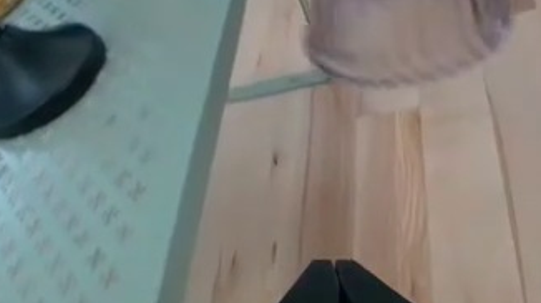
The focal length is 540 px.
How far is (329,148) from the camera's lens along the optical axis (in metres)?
0.378

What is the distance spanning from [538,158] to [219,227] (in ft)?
0.672

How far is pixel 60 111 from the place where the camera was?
23.1cm

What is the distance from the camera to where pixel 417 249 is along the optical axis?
0.299 meters

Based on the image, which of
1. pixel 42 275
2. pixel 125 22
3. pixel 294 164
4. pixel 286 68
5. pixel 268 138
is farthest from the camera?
pixel 286 68

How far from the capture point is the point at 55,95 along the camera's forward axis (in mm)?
228

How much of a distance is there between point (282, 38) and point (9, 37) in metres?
0.273

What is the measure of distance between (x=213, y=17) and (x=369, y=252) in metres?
0.160

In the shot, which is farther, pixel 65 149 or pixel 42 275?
pixel 65 149

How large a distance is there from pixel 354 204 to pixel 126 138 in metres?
0.175

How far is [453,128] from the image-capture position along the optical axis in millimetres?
349

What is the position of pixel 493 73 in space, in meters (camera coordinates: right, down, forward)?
(0.153, -0.053, 0.369)

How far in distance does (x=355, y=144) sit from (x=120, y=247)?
0.765 feet

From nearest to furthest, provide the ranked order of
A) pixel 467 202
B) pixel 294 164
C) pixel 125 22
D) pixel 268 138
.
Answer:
pixel 125 22
pixel 467 202
pixel 294 164
pixel 268 138

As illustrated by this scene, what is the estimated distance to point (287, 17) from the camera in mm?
508

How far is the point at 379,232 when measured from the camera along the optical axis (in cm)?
31.6

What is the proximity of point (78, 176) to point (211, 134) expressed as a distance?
5.1 cm

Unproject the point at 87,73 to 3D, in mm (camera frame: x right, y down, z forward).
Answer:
(-79, -33, 237)

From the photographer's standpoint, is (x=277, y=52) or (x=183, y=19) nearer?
(x=183, y=19)

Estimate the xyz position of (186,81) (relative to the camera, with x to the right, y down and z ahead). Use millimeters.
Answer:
(-32, -27, 212)

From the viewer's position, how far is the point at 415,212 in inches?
12.45

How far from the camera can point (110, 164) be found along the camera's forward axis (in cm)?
19.5

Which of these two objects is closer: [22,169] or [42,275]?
[42,275]
